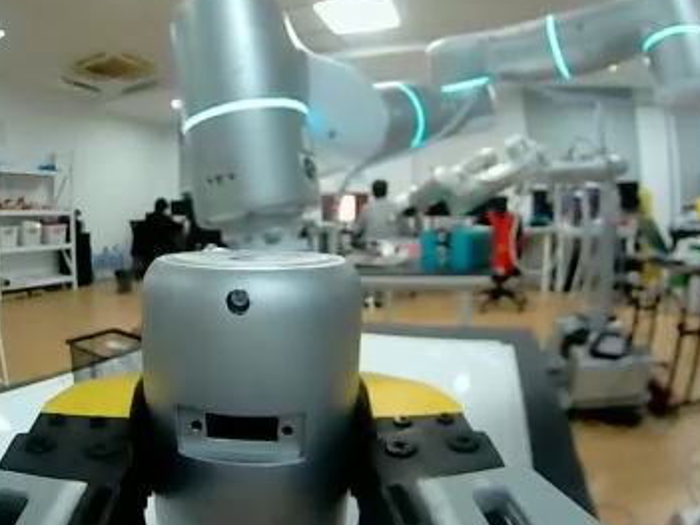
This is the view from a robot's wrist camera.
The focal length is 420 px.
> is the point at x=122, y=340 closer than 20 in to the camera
yes
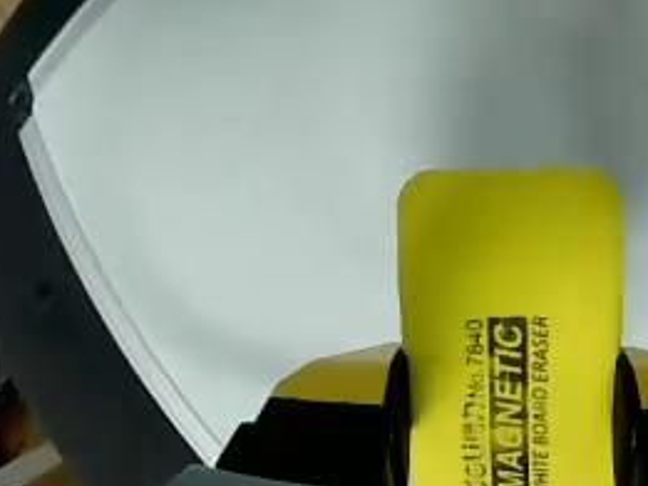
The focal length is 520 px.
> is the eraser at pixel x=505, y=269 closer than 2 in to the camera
no
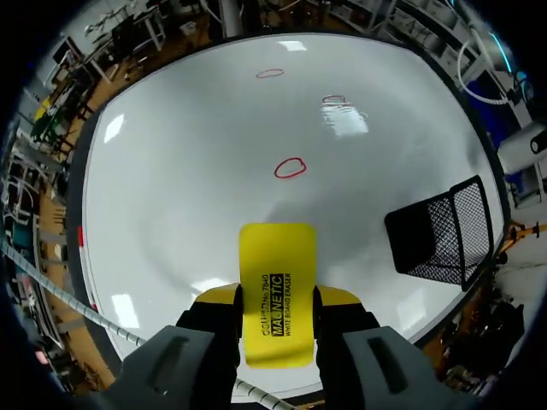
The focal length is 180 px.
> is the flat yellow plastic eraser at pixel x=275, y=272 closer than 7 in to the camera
yes
